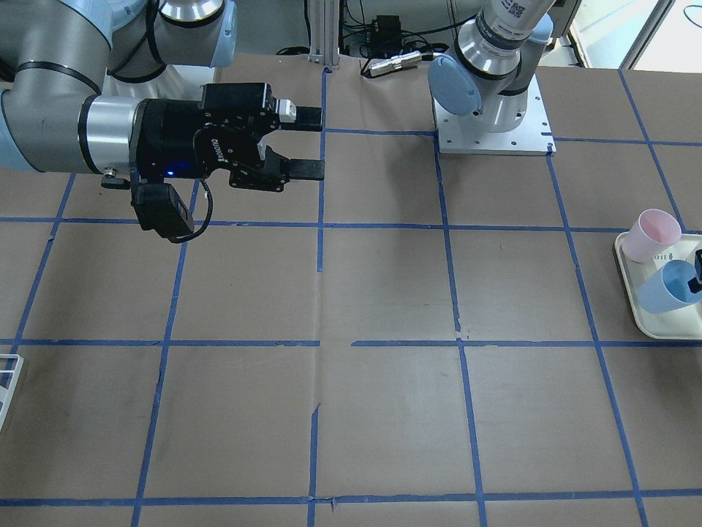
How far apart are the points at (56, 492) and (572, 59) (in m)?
2.399
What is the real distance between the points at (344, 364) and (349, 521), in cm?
23.0
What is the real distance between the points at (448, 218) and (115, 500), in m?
0.724
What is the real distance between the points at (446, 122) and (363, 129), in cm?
18.1
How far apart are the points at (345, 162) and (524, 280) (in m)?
0.425
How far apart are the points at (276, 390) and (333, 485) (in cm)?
16.8
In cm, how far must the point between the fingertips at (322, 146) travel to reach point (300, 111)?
5.9
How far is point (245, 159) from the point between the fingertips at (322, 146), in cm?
7.9
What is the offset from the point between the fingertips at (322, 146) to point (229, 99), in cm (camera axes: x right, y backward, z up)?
-7.5, 7.0, 2.4
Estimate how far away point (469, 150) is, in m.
1.079
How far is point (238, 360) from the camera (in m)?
0.831
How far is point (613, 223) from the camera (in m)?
1.000
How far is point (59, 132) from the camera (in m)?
0.465
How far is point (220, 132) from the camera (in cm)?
47.0
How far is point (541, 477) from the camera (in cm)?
76.4
